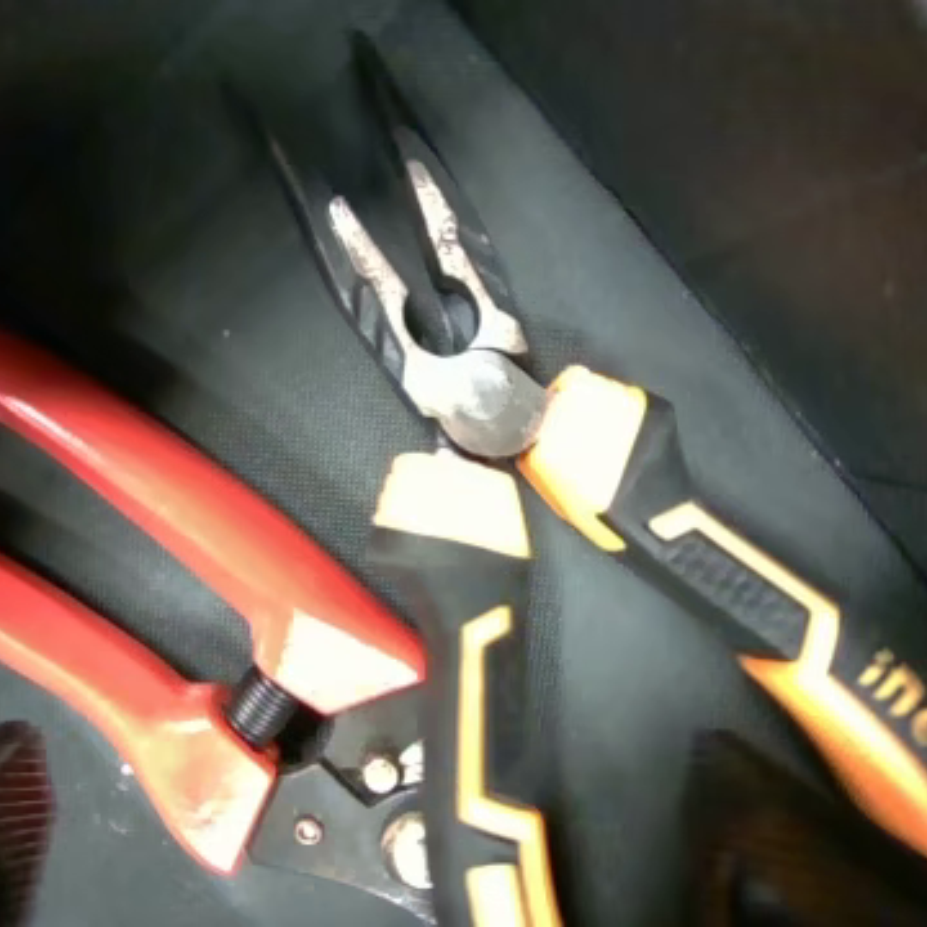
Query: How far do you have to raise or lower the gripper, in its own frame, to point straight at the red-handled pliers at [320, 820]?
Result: 3.3 cm down
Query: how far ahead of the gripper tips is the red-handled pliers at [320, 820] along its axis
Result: 2.2 cm
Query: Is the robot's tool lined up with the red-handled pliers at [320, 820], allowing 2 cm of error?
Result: no
